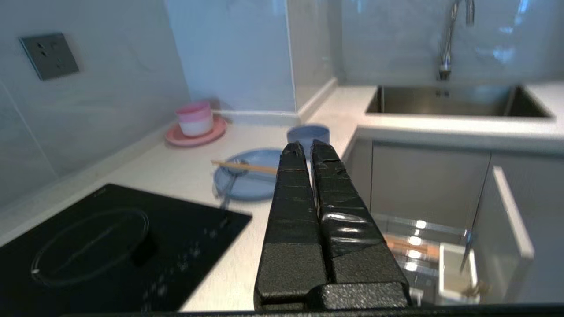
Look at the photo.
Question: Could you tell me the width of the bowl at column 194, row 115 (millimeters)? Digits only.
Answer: 100

